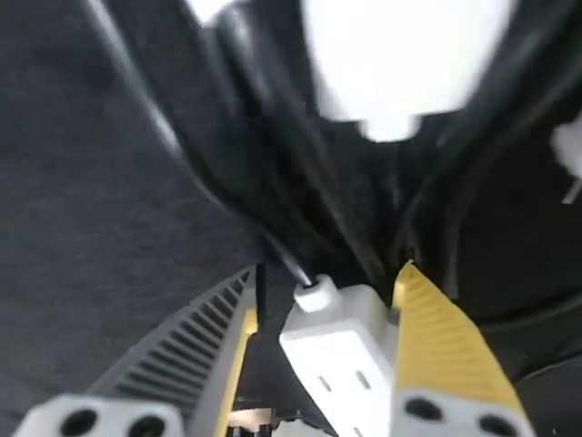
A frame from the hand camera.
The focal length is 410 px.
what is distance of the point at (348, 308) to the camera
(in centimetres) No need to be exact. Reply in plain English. The point at (348, 308) is at a depth of 10cm.
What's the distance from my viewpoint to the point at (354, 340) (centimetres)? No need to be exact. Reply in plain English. The range from the camera to the point at (354, 340) is 10cm.
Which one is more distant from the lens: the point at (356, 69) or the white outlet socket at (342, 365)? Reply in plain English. Ranking the point at (356, 69) and the white outlet socket at (342, 365) by depth, the farther comes out as the white outlet socket at (342, 365).
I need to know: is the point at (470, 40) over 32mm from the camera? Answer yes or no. Yes
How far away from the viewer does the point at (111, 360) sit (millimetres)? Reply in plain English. Along the camera's viewing axis, the point at (111, 360) is 166mm out.
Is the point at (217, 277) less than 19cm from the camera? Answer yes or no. Yes
